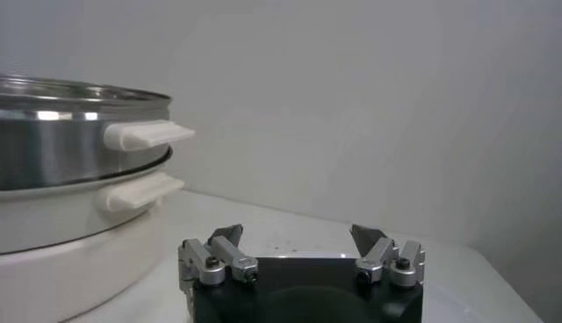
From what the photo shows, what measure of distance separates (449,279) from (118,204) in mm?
460

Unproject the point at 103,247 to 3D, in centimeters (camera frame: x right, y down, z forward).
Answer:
(-18.0, 8.5, 28.4)

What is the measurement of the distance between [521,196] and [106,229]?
2.053 feet

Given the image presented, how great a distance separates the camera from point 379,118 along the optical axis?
1.719 feet

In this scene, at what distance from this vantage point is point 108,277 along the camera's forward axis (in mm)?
298

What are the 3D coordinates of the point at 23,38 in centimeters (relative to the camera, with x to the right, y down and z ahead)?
(-60.6, -28.9, 66.4)

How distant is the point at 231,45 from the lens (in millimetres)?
563

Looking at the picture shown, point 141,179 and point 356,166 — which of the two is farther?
point 356,166

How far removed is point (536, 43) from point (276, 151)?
0.46 meters

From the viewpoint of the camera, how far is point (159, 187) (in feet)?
1.00

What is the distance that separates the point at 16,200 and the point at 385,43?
52.6 cm

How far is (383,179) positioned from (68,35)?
0.75 metres

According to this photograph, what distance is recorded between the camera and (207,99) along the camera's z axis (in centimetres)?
59.6

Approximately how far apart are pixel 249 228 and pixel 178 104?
308 millimetres

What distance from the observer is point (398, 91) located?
0.51 m

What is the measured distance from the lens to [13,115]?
210mm

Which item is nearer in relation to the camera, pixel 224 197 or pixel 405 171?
pixel 405 171

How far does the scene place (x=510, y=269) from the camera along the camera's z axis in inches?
20.79

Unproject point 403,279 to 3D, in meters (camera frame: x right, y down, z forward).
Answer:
(0.060, 0.059, 0.144)

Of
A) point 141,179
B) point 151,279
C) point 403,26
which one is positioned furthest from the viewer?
point 403,26

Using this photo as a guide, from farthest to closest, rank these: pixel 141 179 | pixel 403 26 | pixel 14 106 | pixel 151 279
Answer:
1. pixel 403 26
2. pixel 151 279
3. pixel 141 179
4. pixel 14 106

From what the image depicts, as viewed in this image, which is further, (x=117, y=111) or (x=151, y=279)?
(x=151, y=279)

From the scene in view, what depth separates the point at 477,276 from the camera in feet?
1.48
